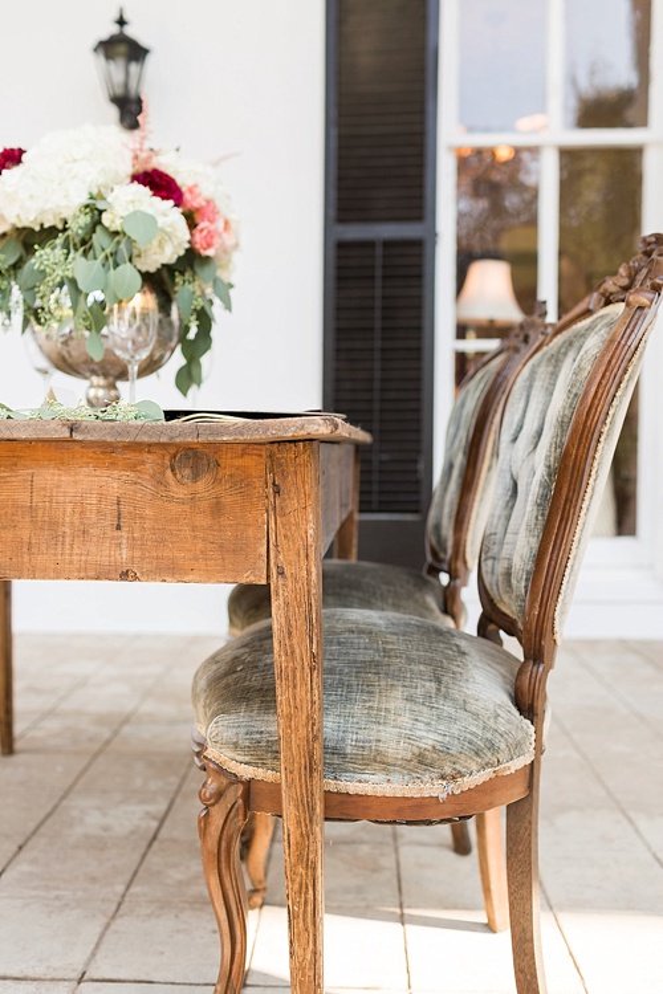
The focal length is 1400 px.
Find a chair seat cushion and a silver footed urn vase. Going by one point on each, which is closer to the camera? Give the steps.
Chair seat cushion: at (375, 707), depth ~ 180.6 cm
Silver footed urn vase: at (110, 363), depth ~ 244.8 cm
Depths: 180.6 < 244.8
Closer: chair seat cushion
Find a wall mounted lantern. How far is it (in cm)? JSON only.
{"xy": [122, 72], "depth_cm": 416.2}
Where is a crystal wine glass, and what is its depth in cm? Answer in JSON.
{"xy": [134, 333], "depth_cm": 235.0}
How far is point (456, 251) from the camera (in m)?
4.468
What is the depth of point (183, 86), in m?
4.329
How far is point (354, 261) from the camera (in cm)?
418.6
